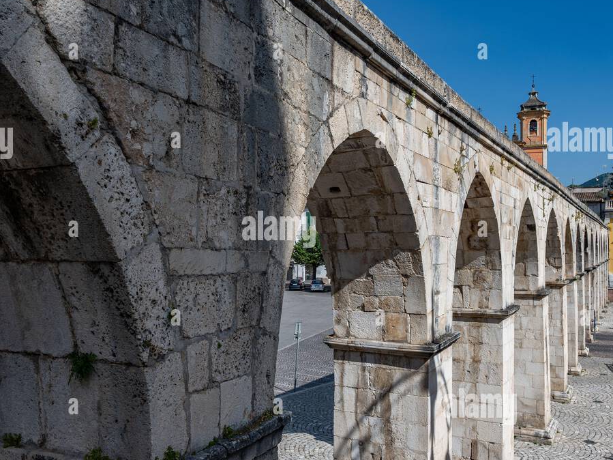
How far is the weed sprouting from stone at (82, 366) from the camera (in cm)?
243.6
